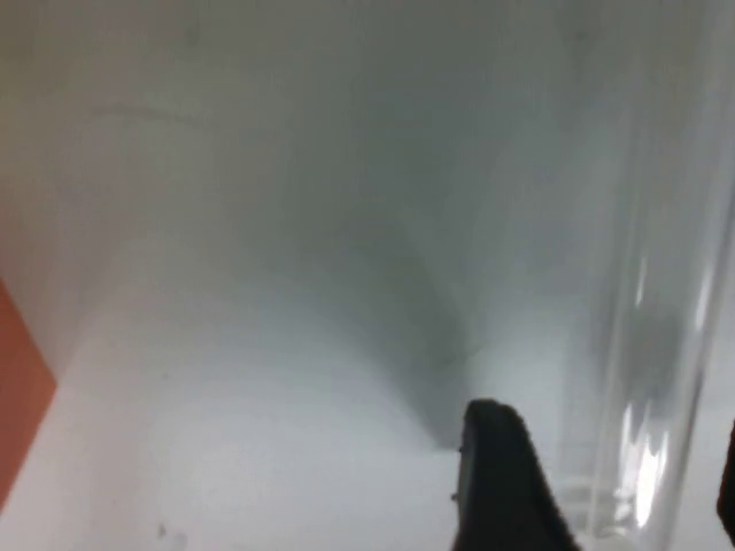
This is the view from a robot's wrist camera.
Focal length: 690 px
pixel [465, 183] distance from viewpoint = 11.4 centimetres
pixel [256, 88] distance from viewpoint = 10.6 centimetres
est. distance pixel [422, 165] to pixel [46, 18] = 5.9 centimetres
pixel [511, 200] distance from lens = 11.5 centimetres
measured depth of pixel [396, 169] = 11.2 centimetres
pixel [422, 165] camera depth = 11.2 centimetres
line length pixel [395, 198] to pixel [511, 200] = 1.9 centimetres
pixel [395, 198] range from camera = 11.4 centimetres
